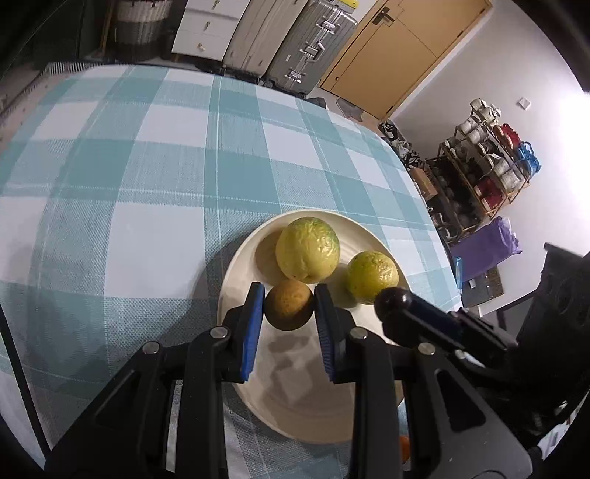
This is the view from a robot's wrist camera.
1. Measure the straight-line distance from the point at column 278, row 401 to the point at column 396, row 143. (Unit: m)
2.149m
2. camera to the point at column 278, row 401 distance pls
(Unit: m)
0.125m
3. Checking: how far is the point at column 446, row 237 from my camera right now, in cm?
137.1cm
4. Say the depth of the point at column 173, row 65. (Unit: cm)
100.7cm
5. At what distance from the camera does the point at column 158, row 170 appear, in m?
0.175m
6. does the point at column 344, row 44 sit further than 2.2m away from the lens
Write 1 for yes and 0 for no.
0
